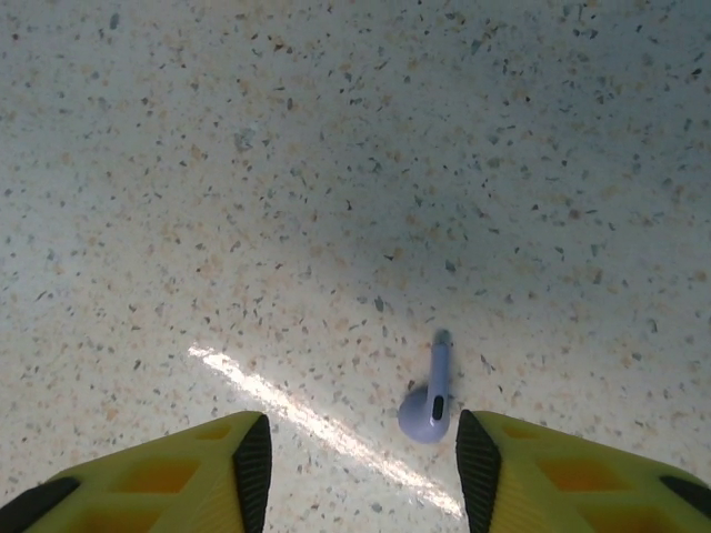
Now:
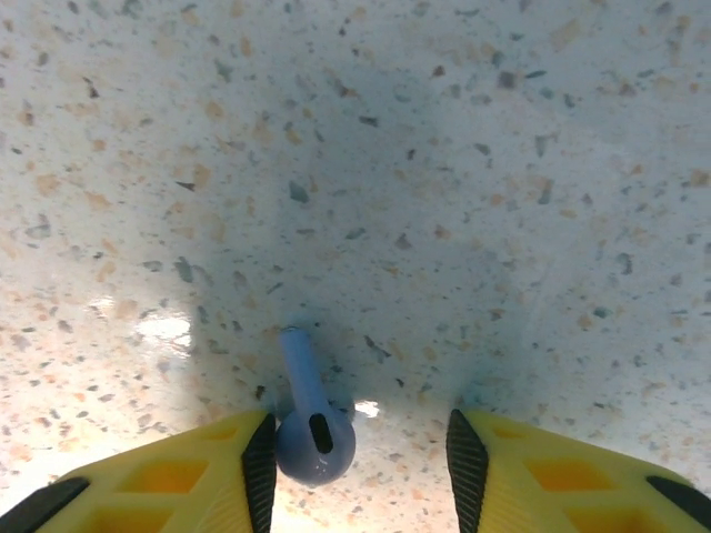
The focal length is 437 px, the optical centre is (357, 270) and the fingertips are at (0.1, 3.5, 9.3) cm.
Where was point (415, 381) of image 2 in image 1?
[510, 389]
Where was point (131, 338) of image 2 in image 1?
[341, 341]
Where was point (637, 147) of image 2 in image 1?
[656, 254]
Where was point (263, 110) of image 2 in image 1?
[437, 221]
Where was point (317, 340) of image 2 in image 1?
[451, 354]
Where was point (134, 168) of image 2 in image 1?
[362, 246]
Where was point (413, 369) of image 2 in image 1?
[509, 380]
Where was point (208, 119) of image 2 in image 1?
[406, 224]
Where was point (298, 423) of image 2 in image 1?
[425, 402]
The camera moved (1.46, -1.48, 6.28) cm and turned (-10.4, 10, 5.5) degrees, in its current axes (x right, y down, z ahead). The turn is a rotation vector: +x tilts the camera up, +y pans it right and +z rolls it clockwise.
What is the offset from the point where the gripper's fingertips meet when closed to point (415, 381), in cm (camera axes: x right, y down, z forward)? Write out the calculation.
Match in image 1: (510, 389)
Lens distortion: small
With the camera's turn undone = (510, 389) rotated by (10.4, -10, -5.5) degrees = (432, 293)
Disparity in y = 293 - 381 = -88 px
Pixels from centre = 293 - 270 = 23 px
Depth = (focal length * move down - pixels from centre * move ahead) / disparity = (437 * (-1.48) - 23 * 6.28) / (-88) = (-646.76 - 144.44) / (-88) = -791.2 / (-88) = 9.0 cm
Right of the camera = (x - centre x) * depth / focal length = (415 - 357) * 9.0 / 437 = 1.2 cm
Down from the camera = (y - centre y) * depth / focal length = (381 - 270) * 9.0 / 437 = 2.3 cm
Offset = (right, down, depth) - fingertips = (1.2, 2.3, 9.0) - (0.1, 3.5, 9.3) = (1.1, -1.2, -0.3) cm
If I closed now, would that point be between the fingertips? maybe
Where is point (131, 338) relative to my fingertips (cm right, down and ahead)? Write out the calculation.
Match in image 1: (341, 341)
Lens distortion: small
With the camera's turn undone = (341, 341) rotated by (10.4, -10, -5.5) degrees = (267, 267)
Disparity in x = 267 - 131 = 136 px
Pixels from centre = 267 - 357 = -90 px
Depth = (focal length * move right - pixels from centre * move ahead) / disparity = (437 * 1.46 - (-90) * 6.28) / 136 = (638.02 - (-565.2)) / 136 = 1203.22 / 136 = 8.8 cm
Right of the camera = (x - centre x) * depth / focal length = (131 - 357) * 8.8 / 437 = -4.6 cm
Down from the camera = (y - centre y) * depth / focal length = (338 - 270) * 8.8 / 437 = 1.4 cm
Offset = (right, down, depth) - fingertips = (-4.6, 1.4, 8.8) - (0.1, 3.5, 9.3) = (-4.7, -2.1, -0.5) cm
If I closed now, would that point be between the fingertips? no
